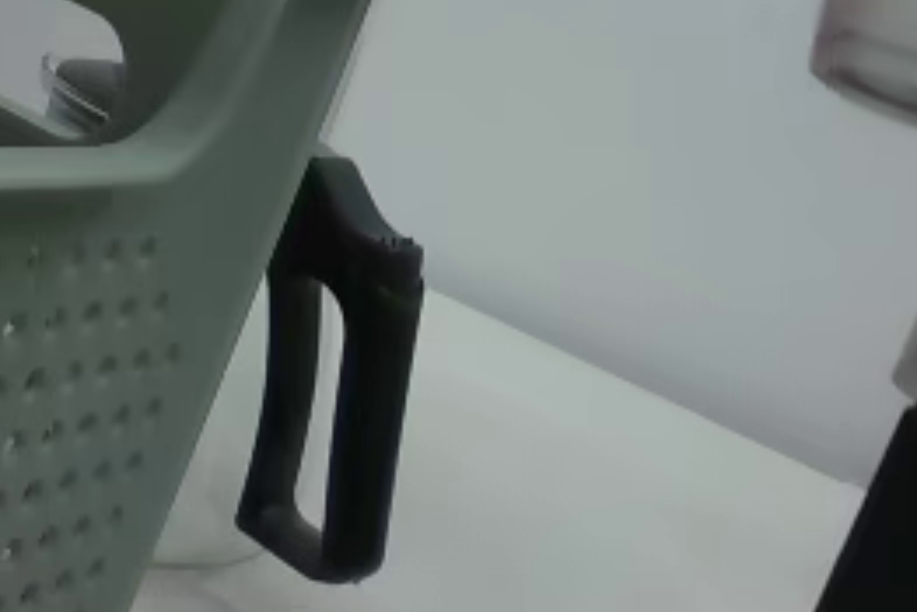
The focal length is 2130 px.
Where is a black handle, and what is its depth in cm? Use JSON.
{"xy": [341, 253], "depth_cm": 53.7}
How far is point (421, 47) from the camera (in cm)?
99.7
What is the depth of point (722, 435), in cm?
91.0
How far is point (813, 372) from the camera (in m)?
0.93
